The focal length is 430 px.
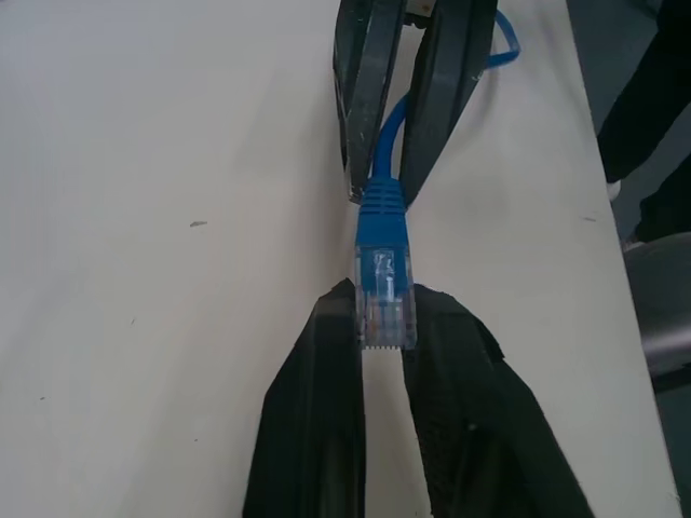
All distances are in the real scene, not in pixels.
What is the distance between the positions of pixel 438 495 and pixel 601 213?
0.16m

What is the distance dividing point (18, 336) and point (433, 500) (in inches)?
5.99

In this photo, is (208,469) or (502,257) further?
(502,257)

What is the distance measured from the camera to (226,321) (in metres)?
0.15

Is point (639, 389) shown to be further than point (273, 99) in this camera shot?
No

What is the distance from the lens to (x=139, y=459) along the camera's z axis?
12.7 cm

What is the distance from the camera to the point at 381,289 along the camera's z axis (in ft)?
0.29

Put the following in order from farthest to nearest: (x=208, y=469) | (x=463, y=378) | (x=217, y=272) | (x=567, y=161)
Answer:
(x=567, y=161) > (x=217, y=272) > (x=208, y=469) > (x=463, y=378)

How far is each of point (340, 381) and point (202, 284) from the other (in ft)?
0.36

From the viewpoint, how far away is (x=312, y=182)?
190 millimetres

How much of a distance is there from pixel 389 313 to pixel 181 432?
3.40 inches

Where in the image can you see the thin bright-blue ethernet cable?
(385, 283)

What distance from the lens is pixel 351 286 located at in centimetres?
9.7

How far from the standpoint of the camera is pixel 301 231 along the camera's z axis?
0.572ft

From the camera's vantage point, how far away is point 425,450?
0.256 feet

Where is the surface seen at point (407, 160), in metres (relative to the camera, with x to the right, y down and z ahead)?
(0.015, -0.025, 0.106)

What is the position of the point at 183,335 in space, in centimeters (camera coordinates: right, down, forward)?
(-5.7, 2.6, 15.0)

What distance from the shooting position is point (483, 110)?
0.726 feet
